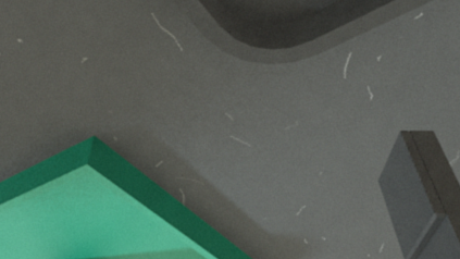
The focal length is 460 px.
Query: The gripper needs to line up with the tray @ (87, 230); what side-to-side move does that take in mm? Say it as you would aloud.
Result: left: fifty-eight millimetres
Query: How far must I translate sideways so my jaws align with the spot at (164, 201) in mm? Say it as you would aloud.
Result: left: eleven millimetres
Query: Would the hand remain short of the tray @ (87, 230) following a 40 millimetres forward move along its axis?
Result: yes
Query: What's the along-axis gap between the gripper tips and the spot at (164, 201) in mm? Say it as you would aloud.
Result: sixty-four millimetres
